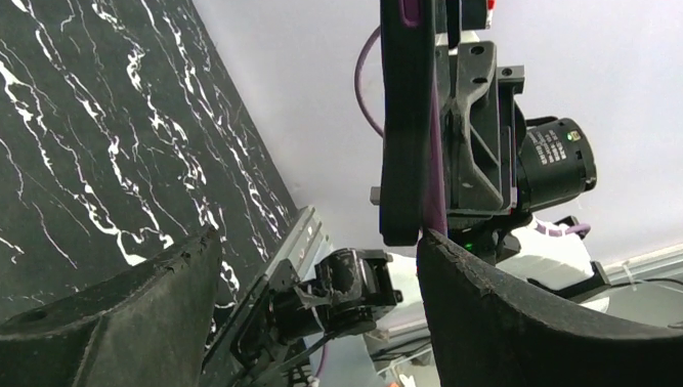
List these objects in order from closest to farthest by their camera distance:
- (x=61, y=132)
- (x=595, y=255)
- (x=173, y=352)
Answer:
(x=173, y=352) → (x=61, y=132) → (x=595, y=255)

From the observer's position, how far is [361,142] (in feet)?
2.427

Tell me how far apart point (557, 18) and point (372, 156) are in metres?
0.337

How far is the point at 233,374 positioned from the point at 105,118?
0.883ft

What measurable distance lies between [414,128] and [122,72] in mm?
408

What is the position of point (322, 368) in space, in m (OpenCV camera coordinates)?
(-0.027, 0.237, 0.603)

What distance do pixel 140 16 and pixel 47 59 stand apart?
184mm

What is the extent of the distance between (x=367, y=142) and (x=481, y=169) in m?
0.512

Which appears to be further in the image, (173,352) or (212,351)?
(212,351)

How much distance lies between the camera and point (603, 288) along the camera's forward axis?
1.677 ft

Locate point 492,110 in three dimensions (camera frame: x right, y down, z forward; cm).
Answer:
(8.3, -4.6, 24.6)

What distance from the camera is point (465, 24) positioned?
293 mm

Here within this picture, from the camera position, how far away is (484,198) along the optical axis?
213 mm

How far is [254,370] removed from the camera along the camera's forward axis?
0.444m

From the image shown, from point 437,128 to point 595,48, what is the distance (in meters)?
0.646

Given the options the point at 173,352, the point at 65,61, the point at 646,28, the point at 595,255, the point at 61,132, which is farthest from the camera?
the point at 595,255

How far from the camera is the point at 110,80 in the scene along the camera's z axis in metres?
0.412

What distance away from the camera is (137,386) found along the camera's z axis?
0.082 meters

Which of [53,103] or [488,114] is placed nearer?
[488,114]

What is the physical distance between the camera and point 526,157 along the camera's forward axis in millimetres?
312

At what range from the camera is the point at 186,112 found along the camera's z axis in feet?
1.717

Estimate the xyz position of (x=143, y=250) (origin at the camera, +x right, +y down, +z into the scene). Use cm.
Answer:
(-17.0, 4.9, 37.4)

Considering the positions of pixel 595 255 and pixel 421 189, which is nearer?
pixel 421 189
